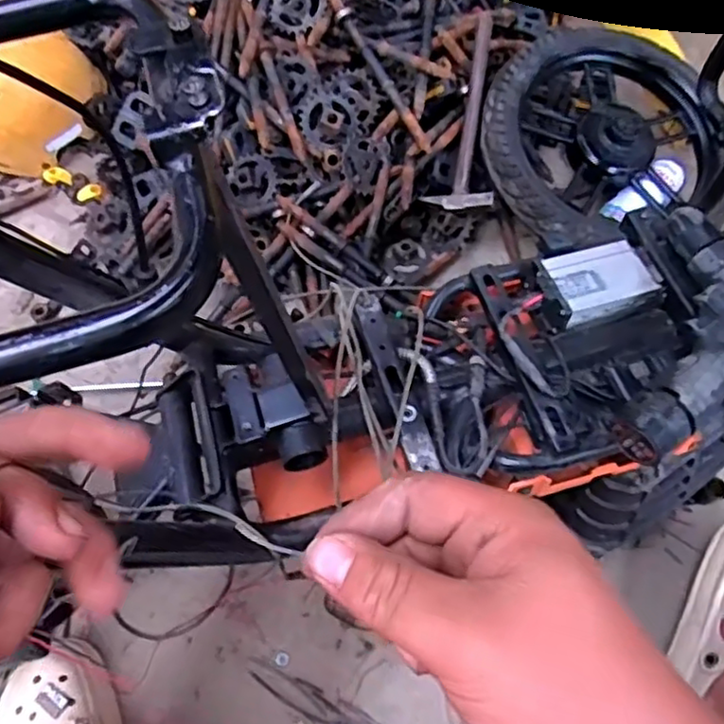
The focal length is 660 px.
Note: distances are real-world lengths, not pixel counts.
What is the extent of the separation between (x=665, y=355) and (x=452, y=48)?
66.8cm

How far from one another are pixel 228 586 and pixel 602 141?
83.9 cm

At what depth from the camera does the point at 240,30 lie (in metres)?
1.05

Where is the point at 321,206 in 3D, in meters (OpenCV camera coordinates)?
(-0.064, -0.242, 1.039)

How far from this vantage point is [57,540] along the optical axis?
0.586 ft

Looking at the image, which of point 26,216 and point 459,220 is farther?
point 26,216

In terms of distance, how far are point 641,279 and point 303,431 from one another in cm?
36.9

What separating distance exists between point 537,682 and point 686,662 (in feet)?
2.19

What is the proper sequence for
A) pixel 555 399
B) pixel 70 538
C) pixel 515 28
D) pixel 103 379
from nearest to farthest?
pixel 70 538 < pixel 555 399 < pixel 103 379 < pixel 515 28

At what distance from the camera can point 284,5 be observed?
3.371ft

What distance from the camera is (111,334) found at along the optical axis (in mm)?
243

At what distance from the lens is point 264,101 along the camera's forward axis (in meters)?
1.01

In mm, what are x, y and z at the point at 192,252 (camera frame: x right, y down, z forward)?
(-64, -41, 251)

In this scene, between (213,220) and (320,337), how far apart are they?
0.39 metres

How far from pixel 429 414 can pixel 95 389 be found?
563 millimetres

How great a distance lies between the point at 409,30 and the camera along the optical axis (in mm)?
1067

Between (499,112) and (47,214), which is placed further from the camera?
(47,214)

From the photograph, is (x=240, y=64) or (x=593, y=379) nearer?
(x=593, y=379)

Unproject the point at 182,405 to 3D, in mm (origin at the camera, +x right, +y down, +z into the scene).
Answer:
(-164, 40, 603)

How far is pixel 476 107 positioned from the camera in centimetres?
101.4

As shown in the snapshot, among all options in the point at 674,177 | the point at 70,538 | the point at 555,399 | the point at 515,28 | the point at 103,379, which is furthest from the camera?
the point at 515,28

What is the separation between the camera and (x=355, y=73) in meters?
1.04

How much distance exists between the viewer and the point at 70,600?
567mm
